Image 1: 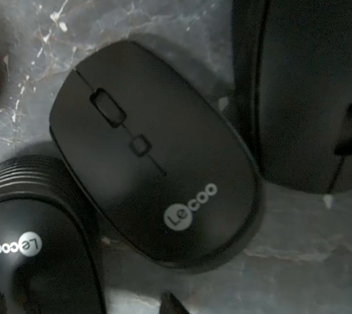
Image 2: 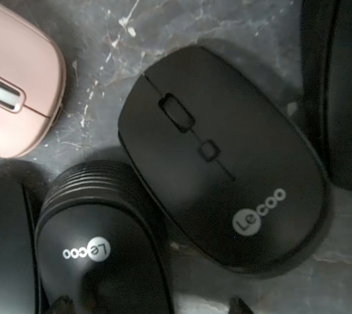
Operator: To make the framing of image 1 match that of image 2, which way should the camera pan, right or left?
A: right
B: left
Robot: B
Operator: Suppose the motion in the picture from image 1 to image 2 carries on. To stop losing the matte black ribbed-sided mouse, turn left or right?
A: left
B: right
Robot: B
